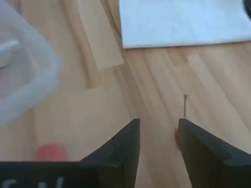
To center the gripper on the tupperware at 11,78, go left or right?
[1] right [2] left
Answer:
[2] left
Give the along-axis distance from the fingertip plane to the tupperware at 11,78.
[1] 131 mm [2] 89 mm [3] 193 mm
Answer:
[1] 131 mm
